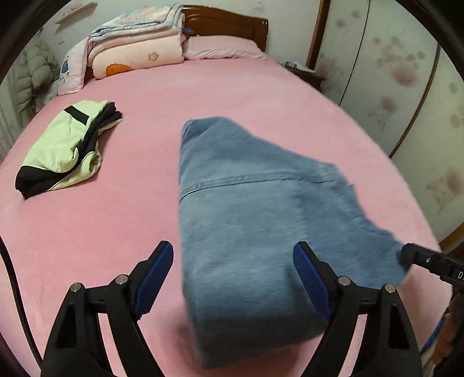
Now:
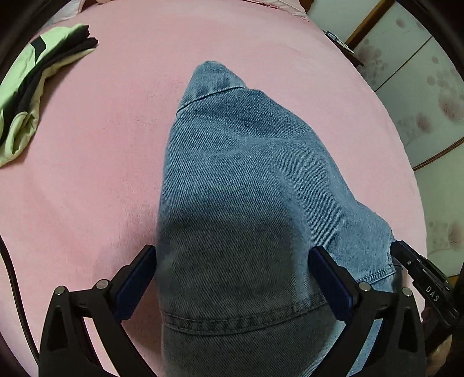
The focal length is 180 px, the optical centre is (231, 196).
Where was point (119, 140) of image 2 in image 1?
[163, 156]
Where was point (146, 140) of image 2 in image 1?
[175, 155]
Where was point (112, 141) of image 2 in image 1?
[160, 157]
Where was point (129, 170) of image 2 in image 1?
[170, 165]
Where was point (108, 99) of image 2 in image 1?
[151, 142]
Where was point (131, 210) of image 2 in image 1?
[173, 177]
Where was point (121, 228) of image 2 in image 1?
[169, 183]
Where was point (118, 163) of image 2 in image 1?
[164, 163]
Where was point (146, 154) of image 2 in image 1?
[177, 159]
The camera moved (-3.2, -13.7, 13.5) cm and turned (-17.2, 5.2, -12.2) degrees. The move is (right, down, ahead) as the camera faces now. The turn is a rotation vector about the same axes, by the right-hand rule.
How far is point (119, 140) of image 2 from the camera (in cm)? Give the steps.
In image 1: (163, 156)
Lens distortion: too large to triangulate
Depth ~ 11.5 cm
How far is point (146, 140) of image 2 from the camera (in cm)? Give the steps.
In image 1: (175, 155)
Lens distortion: too large to triangulate
Depth ~ 12.2 cm
